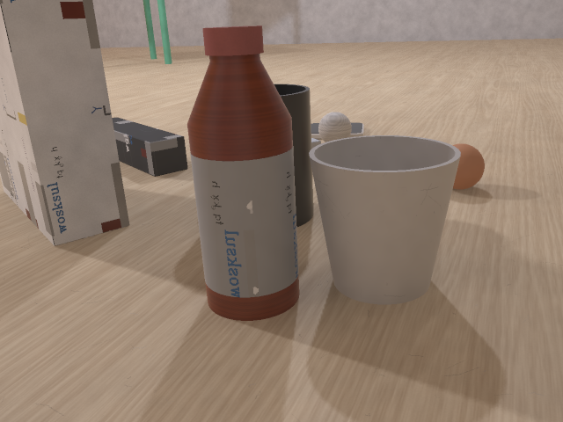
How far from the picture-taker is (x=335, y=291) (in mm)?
318

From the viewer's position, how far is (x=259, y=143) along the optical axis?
259 mm

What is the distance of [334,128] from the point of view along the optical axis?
64.9 cm

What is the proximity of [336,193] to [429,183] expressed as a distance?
0.05 meters

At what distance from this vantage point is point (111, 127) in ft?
1.34

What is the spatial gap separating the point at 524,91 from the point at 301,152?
2.667ft

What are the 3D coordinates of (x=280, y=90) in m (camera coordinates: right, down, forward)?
(-0.001, -0.104, 0.445)

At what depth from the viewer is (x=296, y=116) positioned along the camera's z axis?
0.39 meters

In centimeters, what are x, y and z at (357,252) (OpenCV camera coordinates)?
(4.3, 2.3, 28.8)

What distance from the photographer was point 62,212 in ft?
1.32

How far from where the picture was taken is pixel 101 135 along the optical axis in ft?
1.33

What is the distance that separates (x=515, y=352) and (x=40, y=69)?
1.148 feet

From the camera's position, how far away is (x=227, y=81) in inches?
10.13

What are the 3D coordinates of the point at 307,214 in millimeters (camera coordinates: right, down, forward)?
(21, 2, 425)

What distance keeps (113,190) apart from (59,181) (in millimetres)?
42

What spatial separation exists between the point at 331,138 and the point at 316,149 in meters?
0.35

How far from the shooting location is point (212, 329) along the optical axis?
28.6 centimetres

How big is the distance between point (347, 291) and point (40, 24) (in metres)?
0.28
